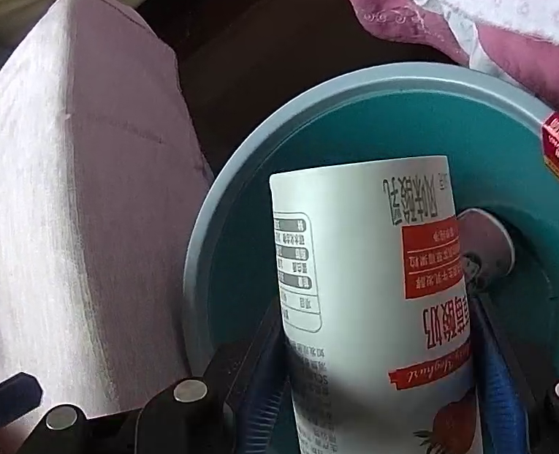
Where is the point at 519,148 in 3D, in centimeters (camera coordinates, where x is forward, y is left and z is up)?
(21.0, -12.6, 4.1)

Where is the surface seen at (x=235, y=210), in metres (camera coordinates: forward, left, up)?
(0.272, 0.027, 0.010)

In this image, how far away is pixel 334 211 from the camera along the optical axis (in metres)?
0.087

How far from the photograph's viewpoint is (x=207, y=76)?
3.464 ft

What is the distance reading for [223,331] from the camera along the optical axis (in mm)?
265

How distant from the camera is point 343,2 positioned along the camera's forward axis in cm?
90.2

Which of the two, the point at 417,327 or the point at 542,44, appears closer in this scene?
the point at 417,327

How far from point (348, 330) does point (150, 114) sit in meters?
0.350

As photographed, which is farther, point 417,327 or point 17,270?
point 17,270

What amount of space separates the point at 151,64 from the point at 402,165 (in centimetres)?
43.9

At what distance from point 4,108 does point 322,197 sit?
0.450m

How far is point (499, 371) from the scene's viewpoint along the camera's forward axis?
0.264 feet

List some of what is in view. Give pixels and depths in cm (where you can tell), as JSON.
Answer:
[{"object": "tall white yoghurt cup", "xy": [368, 235], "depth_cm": 8.6}, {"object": "paper cup", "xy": [485, 250]}, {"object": "bin", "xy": [215, 221], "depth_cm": 26.6}]

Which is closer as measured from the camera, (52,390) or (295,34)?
(52,390)

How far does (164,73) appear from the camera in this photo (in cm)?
46.9

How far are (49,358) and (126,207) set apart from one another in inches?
4.37

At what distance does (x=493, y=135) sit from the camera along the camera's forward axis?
0.220 meters

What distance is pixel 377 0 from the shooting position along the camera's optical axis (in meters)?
0.491
